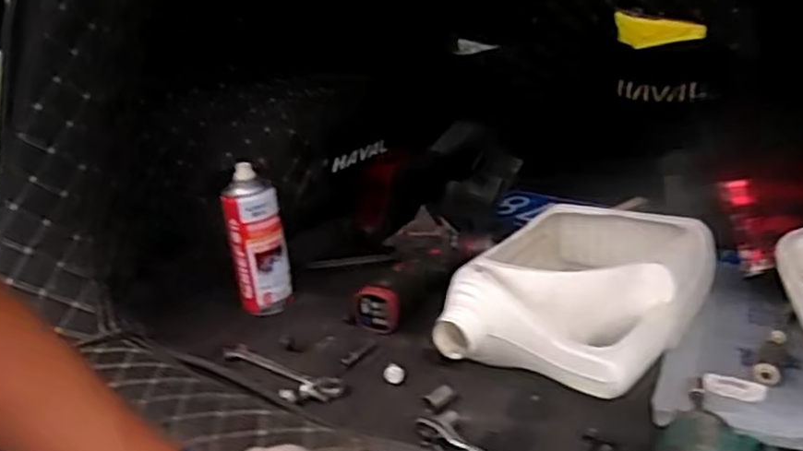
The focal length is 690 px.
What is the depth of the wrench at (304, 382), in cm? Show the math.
Edges: (223, 352), (342, 395)
Real size parallel to the image plane ≈ 13.0 cm
Size in pixels = √((342 − 223)² + (395 − 352)²) = 127 px
Depth = focal length × real size / size in pixels = 690 × 13.0 / 127 = 70.6 cm
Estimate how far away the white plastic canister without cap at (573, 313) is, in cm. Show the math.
Edges: (444, 299), (707, 297)
Real size parallel to the image plane ≈ 27.4 cm
Size in pixels = √((707 − 444)² + (299 − 297)²) = 263 px
Depth = focal length × real size / size in pixels = 690 × 27.4 / 263 = 71.9 cm
